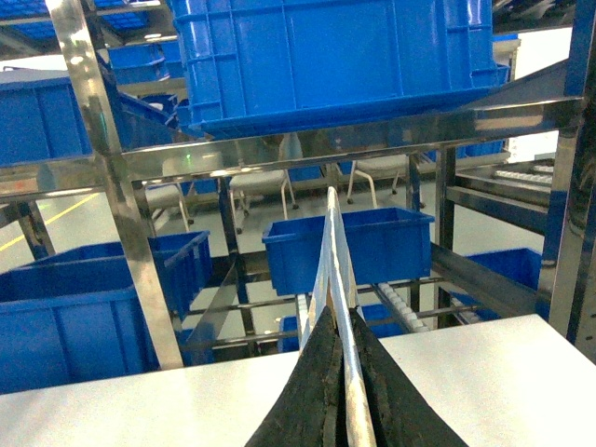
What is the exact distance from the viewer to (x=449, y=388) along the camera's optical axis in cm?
50.6

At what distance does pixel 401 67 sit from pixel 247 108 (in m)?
0.20

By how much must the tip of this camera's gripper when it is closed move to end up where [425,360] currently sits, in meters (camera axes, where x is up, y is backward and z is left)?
(-0.171, -0.458, -0.170)

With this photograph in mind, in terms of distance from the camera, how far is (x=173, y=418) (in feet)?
1.69

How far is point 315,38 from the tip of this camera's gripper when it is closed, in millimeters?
449

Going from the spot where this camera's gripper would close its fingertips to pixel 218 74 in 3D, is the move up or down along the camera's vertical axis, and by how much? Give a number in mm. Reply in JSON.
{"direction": "up", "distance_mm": 218}

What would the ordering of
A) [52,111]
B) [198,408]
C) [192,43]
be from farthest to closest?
[52,111]
[198,408]
[192,43]

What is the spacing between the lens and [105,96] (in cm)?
45.6

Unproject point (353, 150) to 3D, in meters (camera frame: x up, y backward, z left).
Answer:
(0.108, -0.494, -0.063)

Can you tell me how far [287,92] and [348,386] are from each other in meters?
0.44

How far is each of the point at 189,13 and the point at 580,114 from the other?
52.9 cm

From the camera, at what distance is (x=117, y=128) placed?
474mm

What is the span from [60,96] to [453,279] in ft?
3.36

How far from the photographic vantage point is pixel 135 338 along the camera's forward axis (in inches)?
26.08

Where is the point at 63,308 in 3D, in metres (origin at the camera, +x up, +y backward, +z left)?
(-0.133, -0.641, 0.417)

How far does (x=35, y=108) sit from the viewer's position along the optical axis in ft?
2.40

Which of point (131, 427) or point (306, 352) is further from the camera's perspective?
point (131, 427)

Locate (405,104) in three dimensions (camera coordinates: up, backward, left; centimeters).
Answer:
(16.7, -49.1, -13.1)

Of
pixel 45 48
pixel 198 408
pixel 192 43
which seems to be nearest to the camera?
pixel 192 43

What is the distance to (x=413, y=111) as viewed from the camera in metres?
0.52

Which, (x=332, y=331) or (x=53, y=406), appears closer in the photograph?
(x=332, y=331)

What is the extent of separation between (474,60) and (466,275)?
63.9 cm

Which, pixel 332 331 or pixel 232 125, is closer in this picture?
pixel 332 331

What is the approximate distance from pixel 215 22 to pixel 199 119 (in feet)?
0.39

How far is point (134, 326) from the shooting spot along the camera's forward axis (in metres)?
0.66

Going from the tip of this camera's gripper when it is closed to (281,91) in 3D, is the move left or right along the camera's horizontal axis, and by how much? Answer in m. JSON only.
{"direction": "left", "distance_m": 0.039}

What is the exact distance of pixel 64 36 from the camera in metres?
0.43
